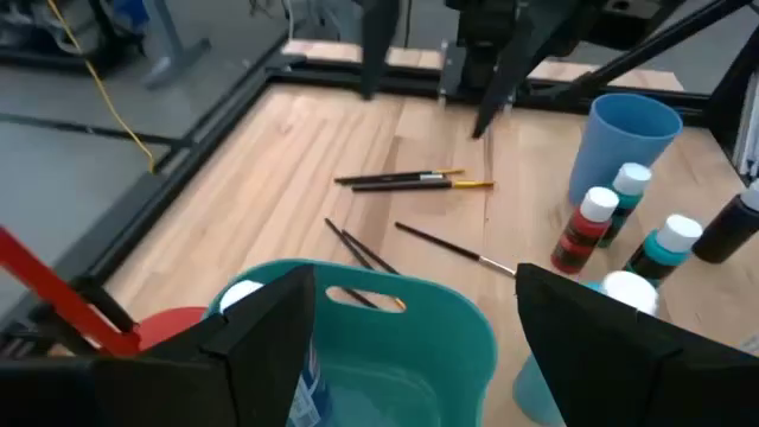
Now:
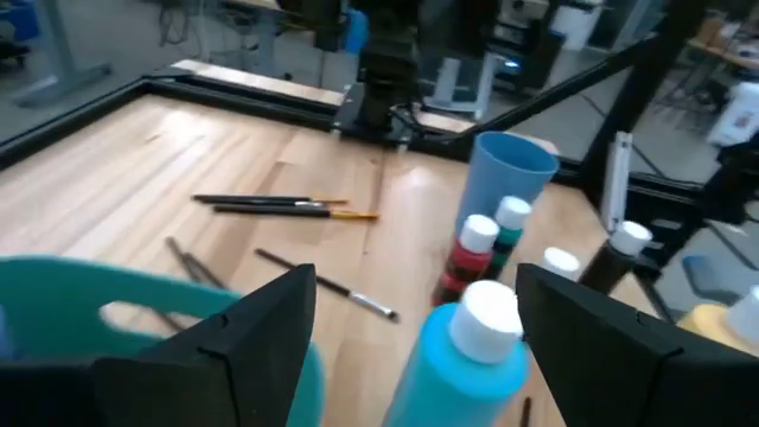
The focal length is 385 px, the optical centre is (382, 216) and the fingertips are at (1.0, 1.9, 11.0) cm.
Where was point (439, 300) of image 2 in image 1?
[560, 261]
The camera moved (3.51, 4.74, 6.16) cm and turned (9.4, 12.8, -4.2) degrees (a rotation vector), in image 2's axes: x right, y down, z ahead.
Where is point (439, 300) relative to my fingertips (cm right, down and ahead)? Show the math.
Same point in image 1: (560, 261)
Lens distortion: small
With the camera's turn undone = (560, 261) rotated by (-9.4, -12.8, 4.2) degrees = (462, 331)
Shift in y = 331 - 300 = 31 px
Pixels from centre = 331 - 216 = 115 px
Depth = (focal length * move down - pixels from centre * move ahead) / shift = (385 * 4.74 - 115 * 6.16) / 31 = (1824.9 - 708.4) / 31 = 1116.5 / 31 = 36.0 cm
Right of the camera = (x - centre x) * depth / focal length = (439 - 382) * 36.0 / 385 = 5.3 cm
Down from the camera = (y - centre y) * depth / focal length = (300 - 216) * 36.0 / 385 = 7.9 cm
Offset = (right, down, depth) - fingertips = (5.3, 7.9, 36.0) - (1.0, 1.9, 11.0) = (4.3, 6.0, 25.0) cm
If I closed now, would that point be between the fingertips? no
